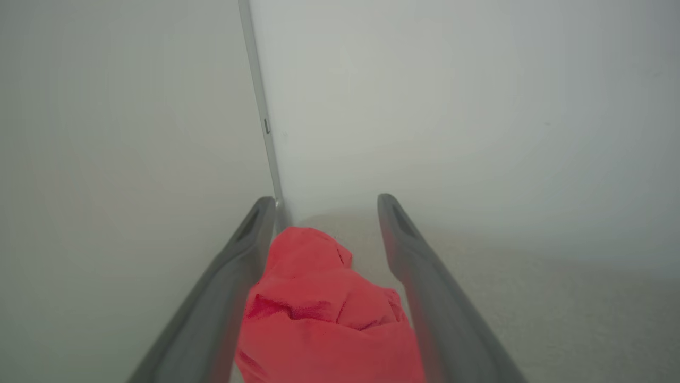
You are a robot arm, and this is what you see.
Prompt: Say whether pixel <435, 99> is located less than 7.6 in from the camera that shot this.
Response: No

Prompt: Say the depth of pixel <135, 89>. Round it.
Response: Around 13 in

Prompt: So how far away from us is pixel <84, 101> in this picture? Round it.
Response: Around 11 in

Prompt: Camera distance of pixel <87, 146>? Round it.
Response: Around 12 in

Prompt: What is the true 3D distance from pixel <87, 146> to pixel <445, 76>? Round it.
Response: Around 21 in

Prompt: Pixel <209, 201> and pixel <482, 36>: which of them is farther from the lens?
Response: Pixel <209, 201>

